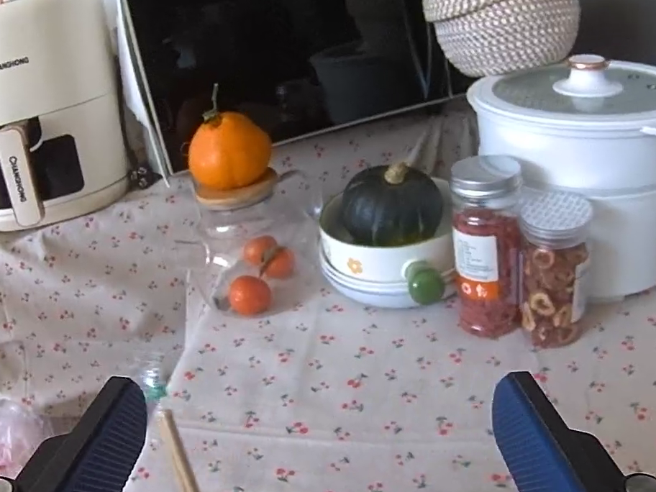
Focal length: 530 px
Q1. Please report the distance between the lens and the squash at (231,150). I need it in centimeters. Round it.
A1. It's roughly 49 centimeters from the lens.

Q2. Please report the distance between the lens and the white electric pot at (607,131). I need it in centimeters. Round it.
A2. It's roughly 36 centimeters from the lens.

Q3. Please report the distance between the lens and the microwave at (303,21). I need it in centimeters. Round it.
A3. It's roughly 60 centimeters from the lens.

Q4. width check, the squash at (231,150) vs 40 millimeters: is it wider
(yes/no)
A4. Yes.

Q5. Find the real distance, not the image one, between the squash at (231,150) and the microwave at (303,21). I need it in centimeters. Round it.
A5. Just about 22 centimeters.

